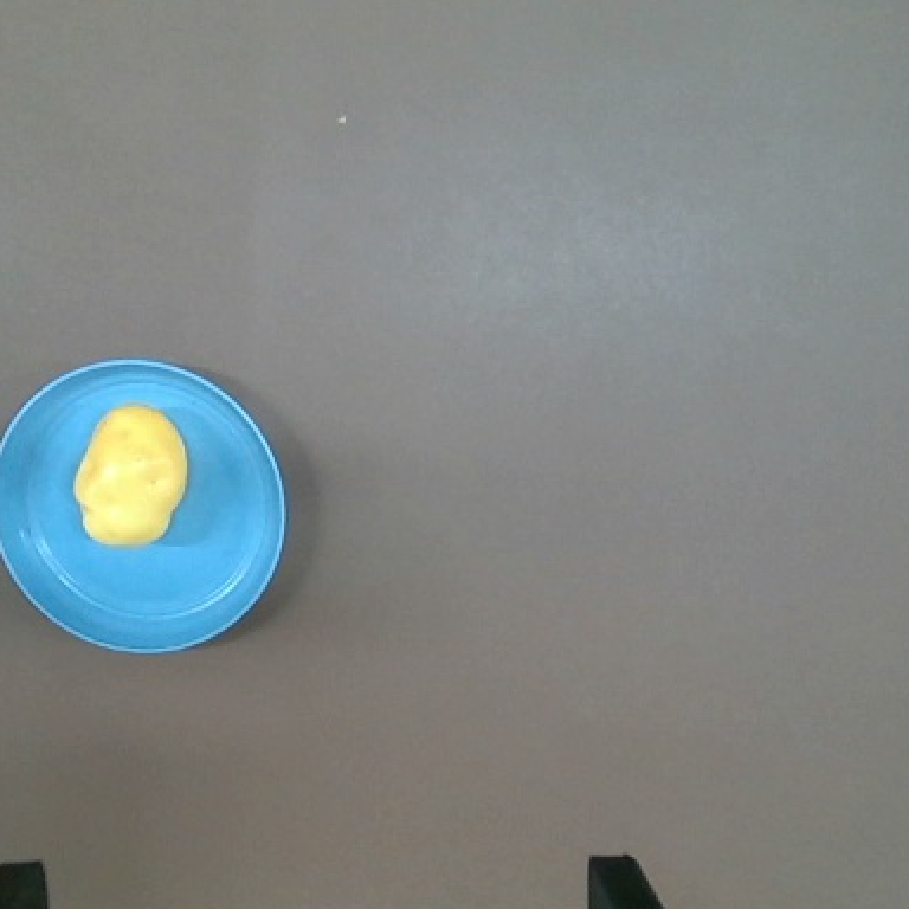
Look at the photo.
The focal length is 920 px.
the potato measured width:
0.067 m
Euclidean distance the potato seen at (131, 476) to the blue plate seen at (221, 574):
0.096 m
